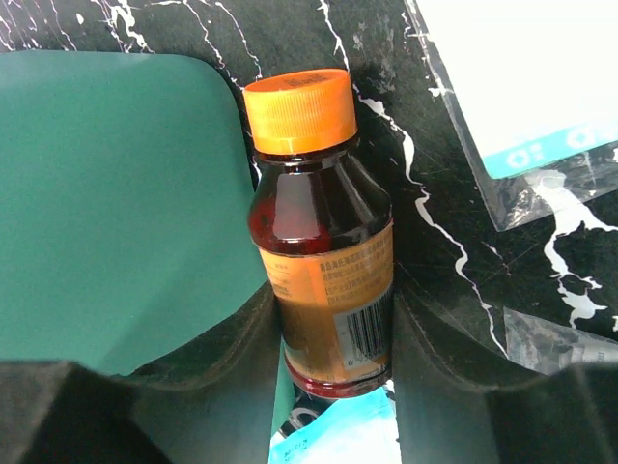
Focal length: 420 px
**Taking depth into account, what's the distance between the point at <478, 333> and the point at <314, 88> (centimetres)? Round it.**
About 10 centimeters, straight-line.

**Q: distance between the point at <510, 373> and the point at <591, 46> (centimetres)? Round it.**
Around 7 centimeters, point to point.

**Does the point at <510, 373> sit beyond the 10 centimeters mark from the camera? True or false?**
False

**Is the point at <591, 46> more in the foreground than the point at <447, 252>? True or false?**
True

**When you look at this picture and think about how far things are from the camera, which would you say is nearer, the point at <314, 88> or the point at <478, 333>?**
Closer: the point at <314, 88>

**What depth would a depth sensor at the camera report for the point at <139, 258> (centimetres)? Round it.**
It's roughly 14 centimeters from the lens.

